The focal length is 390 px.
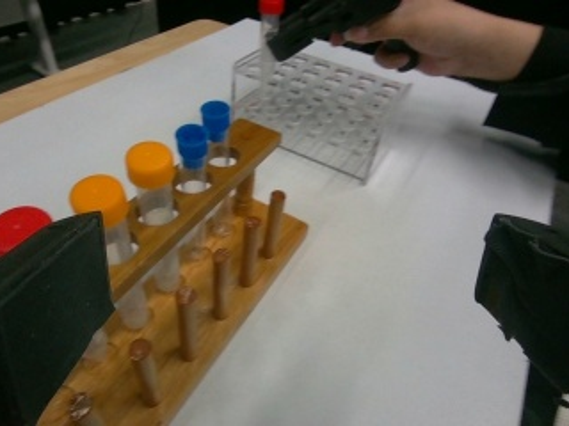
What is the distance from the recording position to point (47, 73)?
63.90 inches

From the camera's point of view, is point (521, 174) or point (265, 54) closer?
point (265, 54)

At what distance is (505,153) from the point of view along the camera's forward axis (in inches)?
17.23

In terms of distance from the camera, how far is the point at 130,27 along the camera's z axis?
2.152 m

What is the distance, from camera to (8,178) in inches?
12.65

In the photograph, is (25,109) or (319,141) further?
(25,109)

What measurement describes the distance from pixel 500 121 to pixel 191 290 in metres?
0.403

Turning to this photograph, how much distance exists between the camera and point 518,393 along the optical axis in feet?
0.790

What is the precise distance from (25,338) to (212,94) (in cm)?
44.4

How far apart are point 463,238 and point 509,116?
0.576 feet

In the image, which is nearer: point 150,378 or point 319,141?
point 150,378

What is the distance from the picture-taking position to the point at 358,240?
0.320 metres

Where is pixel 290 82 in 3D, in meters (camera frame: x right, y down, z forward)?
(0.005, -0.122, 0.361)

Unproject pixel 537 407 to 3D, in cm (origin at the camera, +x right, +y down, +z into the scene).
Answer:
(15.1, 11.7, 24.2)

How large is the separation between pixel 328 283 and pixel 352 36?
217 millimetres

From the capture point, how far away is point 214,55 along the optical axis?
55.0 cm

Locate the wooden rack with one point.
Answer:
[235,258]

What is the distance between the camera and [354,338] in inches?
10.02
